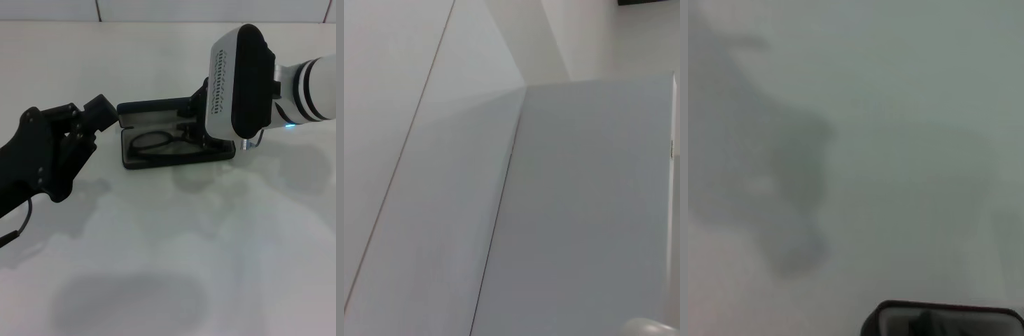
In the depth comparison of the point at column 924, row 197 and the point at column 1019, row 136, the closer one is the point at column 924, row 197.
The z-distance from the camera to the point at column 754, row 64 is 293 mm.
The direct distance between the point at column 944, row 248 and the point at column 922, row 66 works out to 105 mm.
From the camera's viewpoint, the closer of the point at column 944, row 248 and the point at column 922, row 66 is the point at column 944, row 248.
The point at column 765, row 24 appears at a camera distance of 310 mm.
